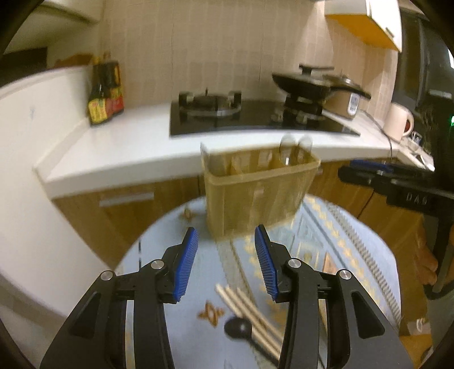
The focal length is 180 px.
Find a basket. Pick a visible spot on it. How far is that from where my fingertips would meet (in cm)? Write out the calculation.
Where the fingertips would meet: pixel (226, 234), depth ~ 13.1 cm
Basket: pixel (243, 200), depth ~ 24.7 cm
Ahead = object depth - fingertip depth = 24.7 - 13.1 = 11.6 cm
Right of the fingertips ~ 2.4 cm
Down from the fingertips ~ -1.8 cm
Straight-line distance = sqrt(ahead**2 + right**2 + down**2) = sqrt(11.6**2 + 2.4**2 + (-1.8)**2) = 12.0 cm
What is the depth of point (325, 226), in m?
0.33
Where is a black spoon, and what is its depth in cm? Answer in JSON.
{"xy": [238, 328], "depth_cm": 19.1}
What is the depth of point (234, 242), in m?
0.30
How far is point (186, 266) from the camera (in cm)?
8.6
